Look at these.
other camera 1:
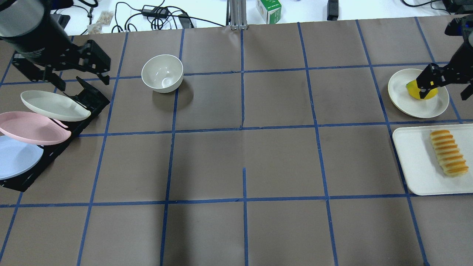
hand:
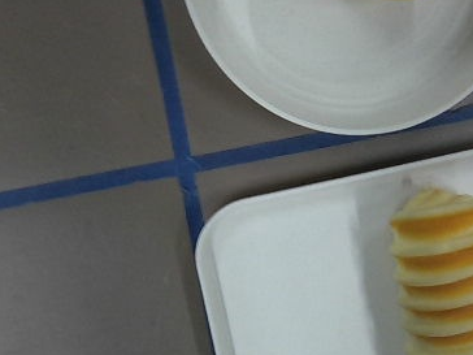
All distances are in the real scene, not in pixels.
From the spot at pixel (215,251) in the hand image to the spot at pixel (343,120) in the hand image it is one hundred eight millimetres.
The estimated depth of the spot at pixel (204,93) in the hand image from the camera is three hundred fifty-one millimetres.
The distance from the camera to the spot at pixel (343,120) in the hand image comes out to three hundred forty millimetres.
